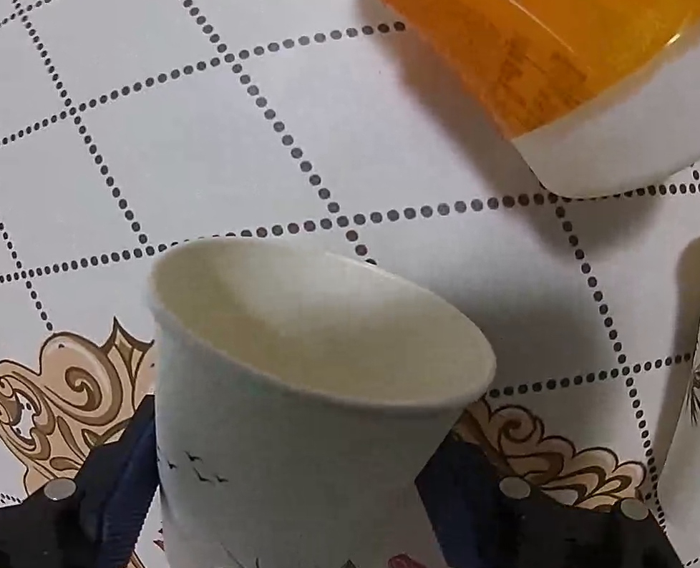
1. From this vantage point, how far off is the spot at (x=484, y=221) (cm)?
Around 12.3 cm.
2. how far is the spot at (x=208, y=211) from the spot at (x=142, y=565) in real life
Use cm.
Around 16.3 cm.
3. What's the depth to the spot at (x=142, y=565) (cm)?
Around 15.5 cm.
